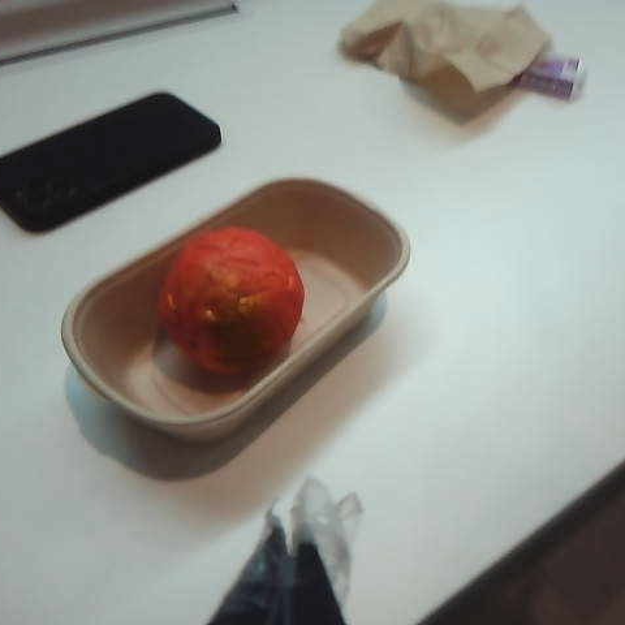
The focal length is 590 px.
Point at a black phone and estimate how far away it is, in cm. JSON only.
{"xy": [55, 179], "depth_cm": 41.5}
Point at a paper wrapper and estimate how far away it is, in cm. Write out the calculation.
Pixel: (414, 39)
Endpoints: (341, 37), (540, 52)
Size in the image = sqrt((540 - 341)^2 + (52 - 37)^2) = 200 px
Actual size: about 18.5 cm
Distance from the camera = focal length * actual size / size in the image = 590 * 18.5 / 200 = 54.6 cm
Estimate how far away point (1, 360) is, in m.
0.328
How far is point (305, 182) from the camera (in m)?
0.369
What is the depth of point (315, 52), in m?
0.576
